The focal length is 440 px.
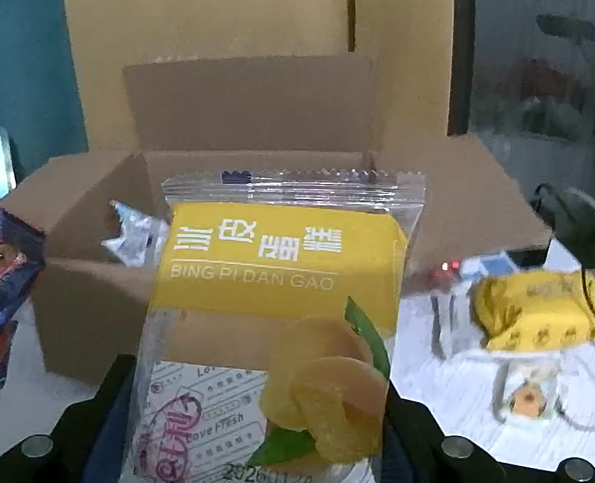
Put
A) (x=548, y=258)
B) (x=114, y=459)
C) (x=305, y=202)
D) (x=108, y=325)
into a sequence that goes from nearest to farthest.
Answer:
(x=114, y=459)
(x=305, y=202)
(x=108, y=325)
(x=548, y=258)

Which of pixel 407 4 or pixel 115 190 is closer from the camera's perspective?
pixel 407 4

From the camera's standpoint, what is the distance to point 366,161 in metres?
0.470

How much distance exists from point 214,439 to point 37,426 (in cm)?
31.2

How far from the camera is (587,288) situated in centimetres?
35.6

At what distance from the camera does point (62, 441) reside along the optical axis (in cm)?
7.1

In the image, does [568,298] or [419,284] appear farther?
[419,284]

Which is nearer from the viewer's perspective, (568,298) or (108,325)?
(108,325)

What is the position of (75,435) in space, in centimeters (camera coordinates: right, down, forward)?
(-4.3, 3.9, 7.3)

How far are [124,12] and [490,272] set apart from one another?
48.3 cm

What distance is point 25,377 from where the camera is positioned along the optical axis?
34.0 centimetres

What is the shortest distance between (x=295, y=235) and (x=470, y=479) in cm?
7.3

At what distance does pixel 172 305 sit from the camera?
0.105 meters

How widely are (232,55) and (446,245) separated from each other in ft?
0.928

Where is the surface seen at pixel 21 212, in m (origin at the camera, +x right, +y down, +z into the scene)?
(-0.260, -0.029, 0.356)

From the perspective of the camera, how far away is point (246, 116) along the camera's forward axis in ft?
1.481

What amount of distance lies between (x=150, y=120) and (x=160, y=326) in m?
0.413

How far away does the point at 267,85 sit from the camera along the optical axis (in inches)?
16.78

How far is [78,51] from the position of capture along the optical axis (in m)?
0.424

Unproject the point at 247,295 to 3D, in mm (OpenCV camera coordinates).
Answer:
(-12, 13, 105)

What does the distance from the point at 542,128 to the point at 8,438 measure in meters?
0.830

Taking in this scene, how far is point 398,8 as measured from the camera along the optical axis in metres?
0.356

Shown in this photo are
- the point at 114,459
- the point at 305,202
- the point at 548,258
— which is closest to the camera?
the point at 114,459
